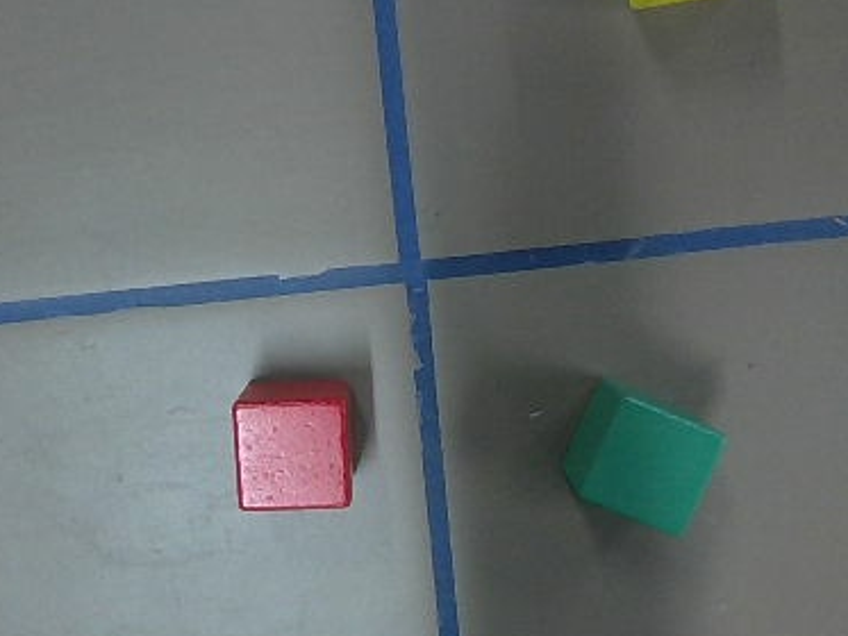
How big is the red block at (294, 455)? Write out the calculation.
Real size ~ 5.5 cm
Edges: (294, 382), (294, 507)
Apparent size = 507 - 382 = 125 px
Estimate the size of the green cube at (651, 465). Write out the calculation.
Real size ~ 5.9 cm
Edges: (578, 431), (704, 490)
Apparent size = sqrt((704 - 578)**2 + (490 - 431)**2) = 139 px
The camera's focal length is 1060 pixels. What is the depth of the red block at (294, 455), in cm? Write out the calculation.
Distance from the camera = focal length * real size / apparent size = 1060 * 5.5 / 125 = 46.6 cm
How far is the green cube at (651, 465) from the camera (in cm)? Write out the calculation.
Distance from the camera = focal length * real size / apparent size = 1060 * 5.9 / 139 = 45.0 cm
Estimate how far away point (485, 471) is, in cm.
50.6
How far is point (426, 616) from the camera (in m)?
0.520
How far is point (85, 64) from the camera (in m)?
0.472
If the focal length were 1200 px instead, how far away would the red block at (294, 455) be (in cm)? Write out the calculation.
Distance from the camera = focal length * real size / apparent size = 1200 * 5.5 / 125 = 52.8 cm
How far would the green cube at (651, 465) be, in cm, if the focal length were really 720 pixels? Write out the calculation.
Distance from the camera = focal length * real size / apparent size = 720 * 5.9 / 139 = 30.6 cm
